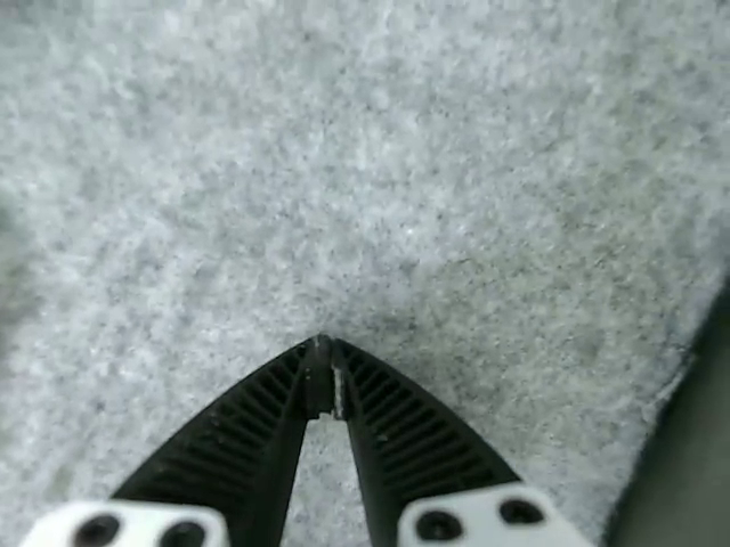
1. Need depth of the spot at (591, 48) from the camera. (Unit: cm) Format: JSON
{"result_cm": 10.8}
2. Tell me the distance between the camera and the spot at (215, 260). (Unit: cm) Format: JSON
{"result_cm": 11.5}
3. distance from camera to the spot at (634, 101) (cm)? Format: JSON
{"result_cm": 11.1}
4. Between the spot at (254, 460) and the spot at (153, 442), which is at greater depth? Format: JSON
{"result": "spot at (153, 442)"}
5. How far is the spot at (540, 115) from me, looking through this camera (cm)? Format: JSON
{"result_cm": 11.1}
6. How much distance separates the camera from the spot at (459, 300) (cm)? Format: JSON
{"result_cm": 12.0}
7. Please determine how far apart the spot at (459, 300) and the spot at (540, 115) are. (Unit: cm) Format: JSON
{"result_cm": 4.4}
